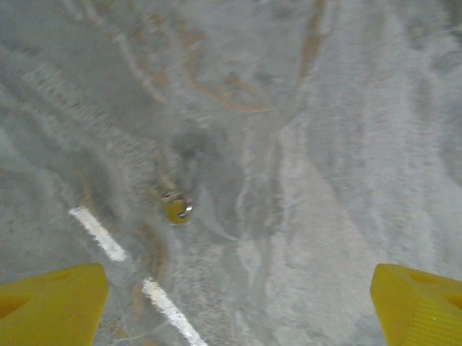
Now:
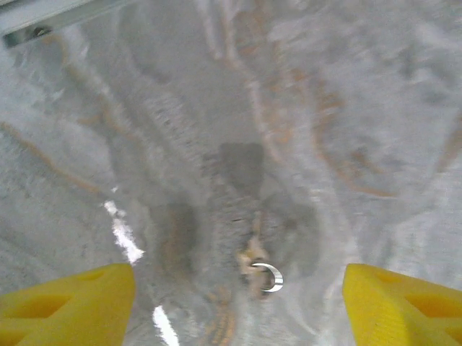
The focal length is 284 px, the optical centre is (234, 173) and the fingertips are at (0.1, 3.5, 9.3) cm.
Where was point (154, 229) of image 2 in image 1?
[70, 190]
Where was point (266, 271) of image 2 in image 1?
[178, 199]
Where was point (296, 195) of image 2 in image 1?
[186, 127]
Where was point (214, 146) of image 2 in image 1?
[100, 102]
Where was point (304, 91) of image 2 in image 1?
[168, 33]
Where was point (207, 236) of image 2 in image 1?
[119, 183]
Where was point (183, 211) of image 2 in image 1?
[91, 167]
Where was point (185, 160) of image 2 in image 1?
[78, 121]
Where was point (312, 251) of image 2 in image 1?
[214, 172]
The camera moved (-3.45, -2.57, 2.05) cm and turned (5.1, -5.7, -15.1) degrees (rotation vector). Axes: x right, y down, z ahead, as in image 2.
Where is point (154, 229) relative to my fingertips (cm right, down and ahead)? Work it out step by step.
Same point in image 1: (70, 190)
Lens distortion: small
Corrected for the turn = (70, 190) rotated by (-5.1, 5.7, 15.1) degrees = (103, 176)
Shift in y = 176 - 229 = -53 px
Pixels from centre = 176 - 173 = 3 px
Depth = (focal length * move down - pixels from centre * move ahead) / shift = (284 * (-2.57) - 3 * 2.05) / (-53) = (-729.88 - 6.15) / (-53) = -736.03 / (-53) = 13.9 cm
Right of the camera = (x - centre x) * depth / focal length = (154 - 234) * 13.9 / 284 = -3.9 cm
Down from the camera = (y - centre y) * depth / focal length = (229 - 173) * 13.9 / 284 = 2.7 cm
From the fingertips = (right, down, depth) - fingertips = (-3.9, 2.7, 13.9) - (0.1, 3.5, 9.3) = (-4.0, -0.8, 4.6) cm
Between the fingers? no
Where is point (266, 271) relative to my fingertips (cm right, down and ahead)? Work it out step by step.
Same point in image 1: (178, 199)
Lens distortion: small
Corrected for the turn = (178, 199) rotated by (-5.1, 5.7, 15.1) degrees = (198, 212)
Shift in x = 198 - 266 = -68 px
Pixels from centre = 198 - 234 = -36 px
Depth = (focal length * move right - pixels from centre * move ahead) / shift = (284 * (-3.45) - (-36) * 2.05) / (-68) = (-979.8 - (-73.8)) / (-68) = -906 / (-68) = 13.3 cm
Right of the camera = (x - centre x) * depth / focal length = (266 - 234) * 13.3 / 284 = 1.5 cm
Down from the camera = (y - centre y) * depth / focal length = (271 - 173) * 13.3 / 284 = 4.6 cm
From the fingertips = (right, down, depth) - fingertips = (1.5, 4.6, 13.3) - (0.1, 3.5, 9.3) = (1.4, 1.1, 4.0) cm
Between the fingers? no
